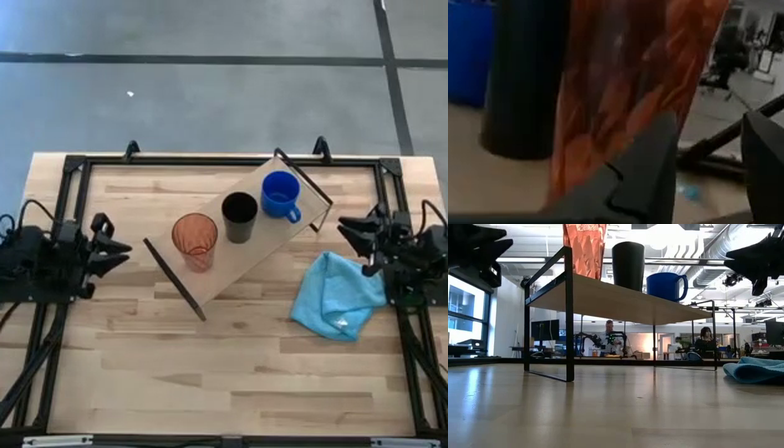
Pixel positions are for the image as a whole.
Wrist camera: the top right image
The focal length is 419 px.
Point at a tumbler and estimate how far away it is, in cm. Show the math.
Pixel: (636, 44)
Edges: (563, 68), (696, 85)
Size in pixels = √((696 - 563)² + (85 - 68)²) = 134 px
Physical size ≈ 7.1 cm
Depth = focal length × physical size / size in pixels = 419 × 7.1 / 134 = 22.2 cm
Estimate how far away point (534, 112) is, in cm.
30.2
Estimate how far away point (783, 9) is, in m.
5.683
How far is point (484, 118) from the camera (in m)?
0.312
